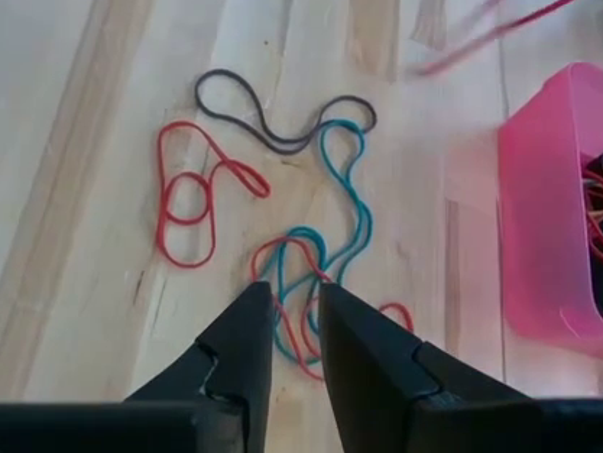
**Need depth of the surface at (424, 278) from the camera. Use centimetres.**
30.4

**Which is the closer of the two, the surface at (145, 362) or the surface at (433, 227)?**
surface at (145, 362)

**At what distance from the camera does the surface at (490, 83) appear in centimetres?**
39.2

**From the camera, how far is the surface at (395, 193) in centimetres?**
31.7

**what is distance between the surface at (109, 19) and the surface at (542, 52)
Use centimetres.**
36.6

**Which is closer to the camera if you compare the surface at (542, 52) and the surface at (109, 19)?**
surface at (109, 19)

